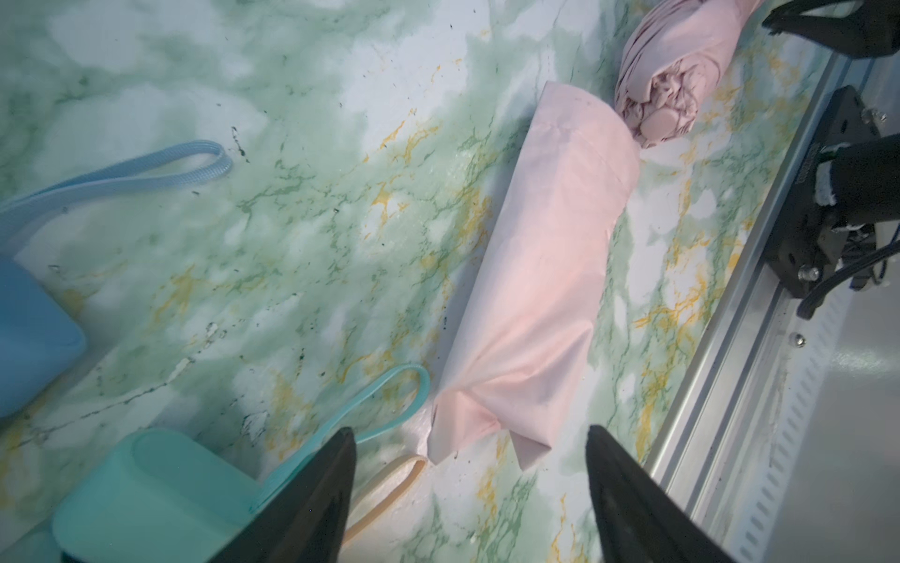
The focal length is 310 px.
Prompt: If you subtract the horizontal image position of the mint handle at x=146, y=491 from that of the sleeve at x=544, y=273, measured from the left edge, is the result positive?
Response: yes

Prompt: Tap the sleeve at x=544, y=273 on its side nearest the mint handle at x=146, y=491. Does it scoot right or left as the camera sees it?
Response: right

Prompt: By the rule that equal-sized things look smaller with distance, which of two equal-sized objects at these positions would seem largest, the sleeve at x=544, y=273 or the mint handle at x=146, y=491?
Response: the mint handle

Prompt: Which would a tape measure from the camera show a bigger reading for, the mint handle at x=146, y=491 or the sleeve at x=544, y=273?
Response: the sleeve

